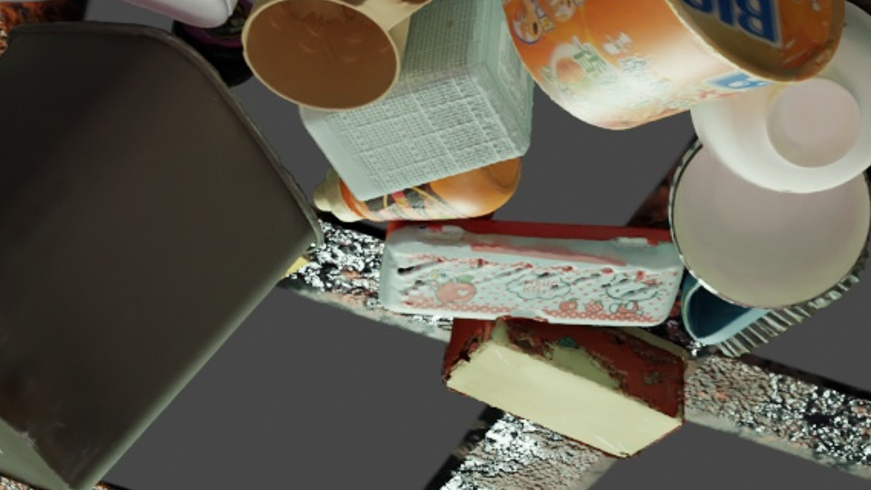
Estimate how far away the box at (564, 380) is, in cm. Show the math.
Edges: (442, 374), (685, 396)
Actual size ≈ 17.7 cm
Size in pixels = √((685 − 442)² + (396 − 374)²) = 244 px
Focal length ≈ 1400 px
Depth = focal length × actual size ÷ size in pixels = 1400 × 17.7 ÷ 244 = 101.6 cm
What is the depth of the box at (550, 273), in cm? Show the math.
Edges: (381, 265), (681, 279)
Actual size ≈ 20.0 cm
Size in pixels = √((681 − 381)² + (279 − 265)²) = 300 px
Depth = focal length × actual size ÷ size in pixels = 1400 × 20.0 ÷ 300 = 93.3 cm
